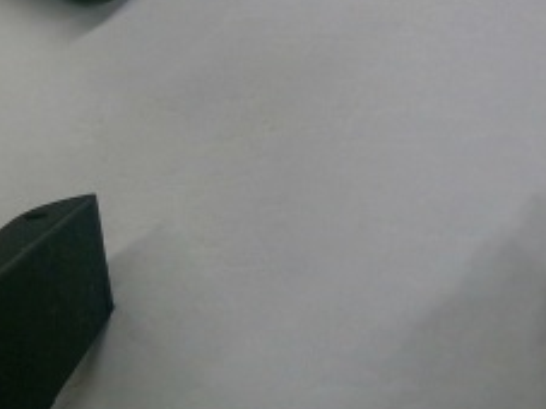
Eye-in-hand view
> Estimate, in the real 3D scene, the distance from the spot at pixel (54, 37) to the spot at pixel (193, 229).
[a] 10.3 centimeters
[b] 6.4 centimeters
[b]
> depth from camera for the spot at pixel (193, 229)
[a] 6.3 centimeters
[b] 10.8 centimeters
[b]
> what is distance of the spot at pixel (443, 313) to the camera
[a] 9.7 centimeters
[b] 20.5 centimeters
[a]
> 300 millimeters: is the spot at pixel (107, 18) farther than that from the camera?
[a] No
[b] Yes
[a]
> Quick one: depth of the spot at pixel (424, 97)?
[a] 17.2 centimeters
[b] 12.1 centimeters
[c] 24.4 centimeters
[b]
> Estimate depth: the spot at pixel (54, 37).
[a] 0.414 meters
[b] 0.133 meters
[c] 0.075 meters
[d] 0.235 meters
[b]
